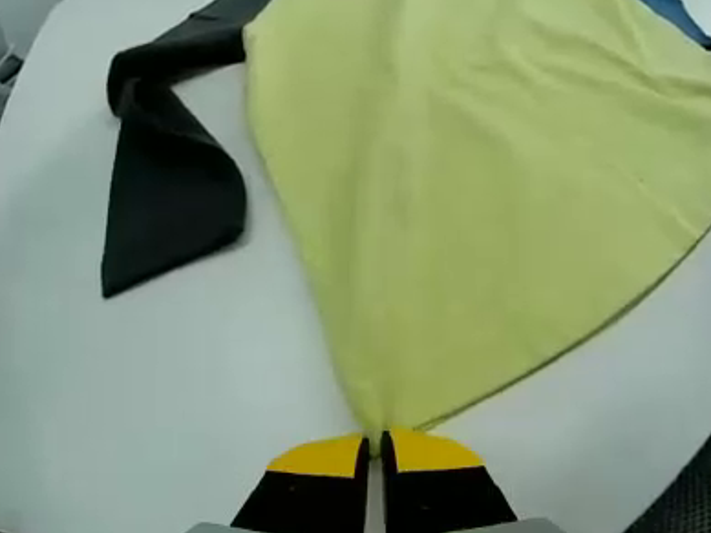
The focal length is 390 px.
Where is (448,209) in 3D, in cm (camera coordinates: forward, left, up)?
(15.7, -3.9, 2.4)

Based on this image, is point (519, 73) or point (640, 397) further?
point (519, 73)

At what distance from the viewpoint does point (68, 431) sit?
142mm

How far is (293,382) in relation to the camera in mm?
139

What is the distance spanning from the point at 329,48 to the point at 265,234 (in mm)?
132

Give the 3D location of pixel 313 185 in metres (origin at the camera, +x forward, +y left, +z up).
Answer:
(0.173, 0.019, 0.037)

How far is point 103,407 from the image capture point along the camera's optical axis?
145 millimetres

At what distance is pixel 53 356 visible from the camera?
0.160 meters

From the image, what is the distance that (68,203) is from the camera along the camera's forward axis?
0.675 ft

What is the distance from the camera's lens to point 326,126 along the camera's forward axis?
0.187m

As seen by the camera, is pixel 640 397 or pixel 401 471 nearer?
pixel 401 471

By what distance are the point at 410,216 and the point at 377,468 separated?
9.9cm

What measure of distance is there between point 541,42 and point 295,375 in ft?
0.769

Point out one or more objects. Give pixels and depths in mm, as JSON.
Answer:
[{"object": "white round table", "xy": [136, 407], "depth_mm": 143}, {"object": "yellow shirt", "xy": [483, 134], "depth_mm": 169}, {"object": "dark grey sleeve", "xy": [163, 198], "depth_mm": 184}]

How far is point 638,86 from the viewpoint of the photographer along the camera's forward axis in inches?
6.72

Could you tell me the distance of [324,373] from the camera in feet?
0.455

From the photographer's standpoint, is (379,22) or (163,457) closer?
(163,457)

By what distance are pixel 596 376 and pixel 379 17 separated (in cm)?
24.5
